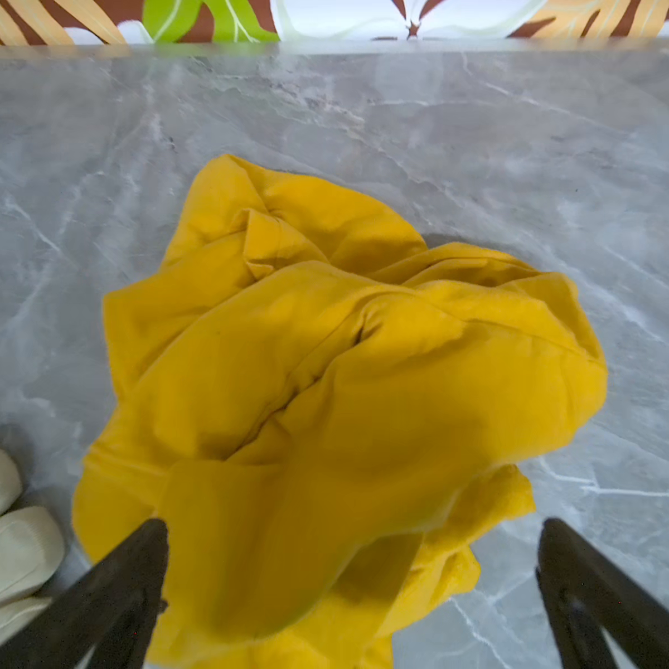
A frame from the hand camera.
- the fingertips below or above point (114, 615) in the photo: above
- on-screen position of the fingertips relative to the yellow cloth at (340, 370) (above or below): below
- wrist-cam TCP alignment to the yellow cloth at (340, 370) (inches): left: 0.1, then up: 0.7
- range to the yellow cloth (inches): 5.1
